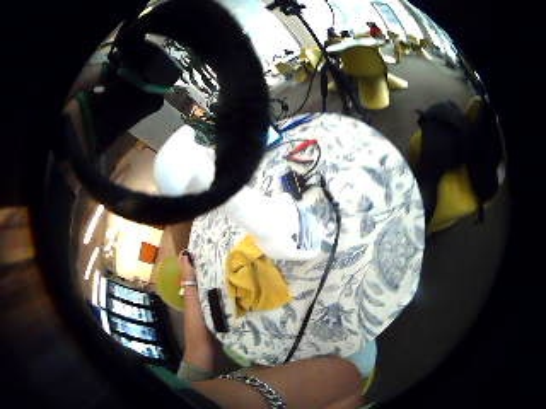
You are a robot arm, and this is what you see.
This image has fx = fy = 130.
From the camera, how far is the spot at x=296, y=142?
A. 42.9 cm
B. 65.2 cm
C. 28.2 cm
A.
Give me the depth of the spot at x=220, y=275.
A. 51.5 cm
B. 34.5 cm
B.
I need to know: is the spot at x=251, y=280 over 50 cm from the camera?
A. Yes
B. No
B.
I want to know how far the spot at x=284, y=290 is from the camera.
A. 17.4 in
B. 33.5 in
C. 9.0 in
C.
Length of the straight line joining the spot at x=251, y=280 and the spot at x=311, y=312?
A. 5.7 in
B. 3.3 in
A.
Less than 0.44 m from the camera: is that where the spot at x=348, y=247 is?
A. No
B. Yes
B.
